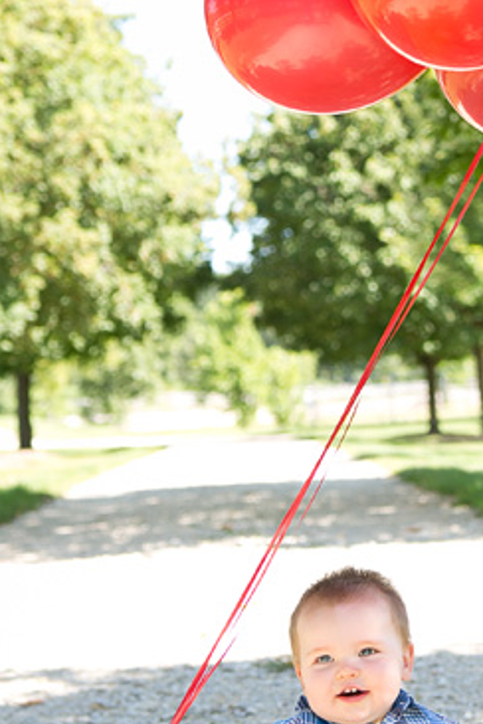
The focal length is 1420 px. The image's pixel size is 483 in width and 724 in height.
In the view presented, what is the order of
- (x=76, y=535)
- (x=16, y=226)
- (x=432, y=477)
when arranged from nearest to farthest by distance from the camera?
(x=76, y=535)
(x=432, y=477)
(x=16, y=226)

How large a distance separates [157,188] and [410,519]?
52.0 feet

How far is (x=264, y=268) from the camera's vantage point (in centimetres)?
2835

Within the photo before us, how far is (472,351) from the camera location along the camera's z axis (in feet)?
95.7

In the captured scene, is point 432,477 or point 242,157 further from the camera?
point 242,157

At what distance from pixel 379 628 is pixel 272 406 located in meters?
47.7

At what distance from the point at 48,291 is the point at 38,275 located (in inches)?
29.7

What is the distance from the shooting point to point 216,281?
29803 millimetres

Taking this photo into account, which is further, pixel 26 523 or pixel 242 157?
pixel 242 157

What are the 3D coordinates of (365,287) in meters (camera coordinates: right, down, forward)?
(2.37, -1.42, 26.99)

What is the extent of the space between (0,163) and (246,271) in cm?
587

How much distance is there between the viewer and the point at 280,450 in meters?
28.8

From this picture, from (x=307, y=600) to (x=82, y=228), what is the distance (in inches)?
961

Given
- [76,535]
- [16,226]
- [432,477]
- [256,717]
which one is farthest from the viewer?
[16,226]

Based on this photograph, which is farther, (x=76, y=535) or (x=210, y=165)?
(x=210, y=165)

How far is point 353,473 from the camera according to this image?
64.9 feet

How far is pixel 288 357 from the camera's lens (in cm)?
5171

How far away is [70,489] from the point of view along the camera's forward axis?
20.8 meters

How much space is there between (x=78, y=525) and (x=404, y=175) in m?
13.9

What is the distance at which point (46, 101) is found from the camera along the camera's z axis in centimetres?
2699

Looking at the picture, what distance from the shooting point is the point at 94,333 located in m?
29.6

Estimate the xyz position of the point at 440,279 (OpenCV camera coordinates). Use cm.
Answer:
(352, -146, 2489)

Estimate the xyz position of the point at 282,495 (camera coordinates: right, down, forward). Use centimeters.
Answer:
(49, 159, 1712)
